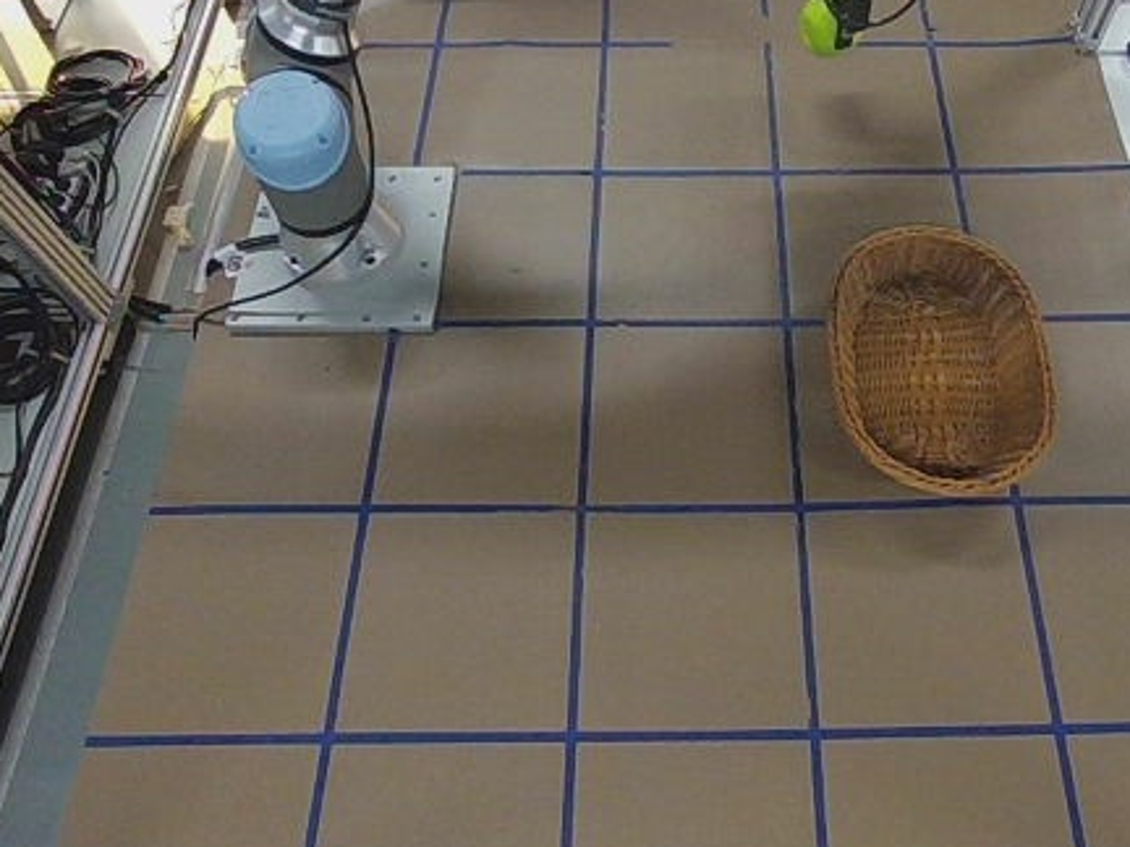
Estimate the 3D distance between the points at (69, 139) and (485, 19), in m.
1.308
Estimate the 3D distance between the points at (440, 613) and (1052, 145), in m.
0.998
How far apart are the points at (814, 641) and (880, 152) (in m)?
0.677
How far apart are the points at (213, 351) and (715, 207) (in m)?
0.651
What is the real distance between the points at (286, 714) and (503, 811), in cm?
24.1
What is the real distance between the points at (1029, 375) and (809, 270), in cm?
30.0
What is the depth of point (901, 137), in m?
1.330
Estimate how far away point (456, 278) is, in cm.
122.0
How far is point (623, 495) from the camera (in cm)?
107.5
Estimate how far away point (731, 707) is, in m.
0.960
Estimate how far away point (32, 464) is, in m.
1.809
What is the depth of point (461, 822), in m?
0.911
